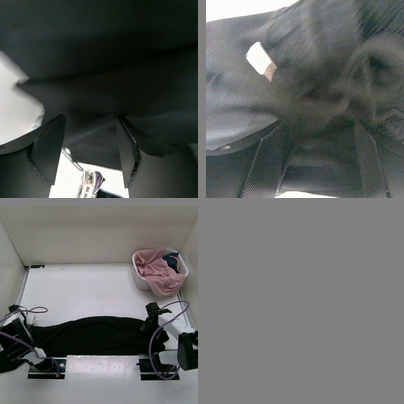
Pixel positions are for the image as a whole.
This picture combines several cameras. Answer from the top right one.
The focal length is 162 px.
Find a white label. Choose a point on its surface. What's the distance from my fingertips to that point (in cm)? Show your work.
Where the fingertips would meet: at (321, 119), depth ≈ 14.9 cm
White label: at (259, 59), depth ≈ 10.9 cm
Forward = object depth − fingertip depth = 10.9 − 14.9 = -4.0 cm
Right of the fingertips ≈ -4.1 cm
Down from the fingertips ≈ -4.5 cm
Total distance = √(forward² + right² + down²) = √((-4.0)² + (-4.1)² + (-4.5)²) = 7.3 cm
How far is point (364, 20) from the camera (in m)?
0.096
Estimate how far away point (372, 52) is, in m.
0.102
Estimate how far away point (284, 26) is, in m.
0.100
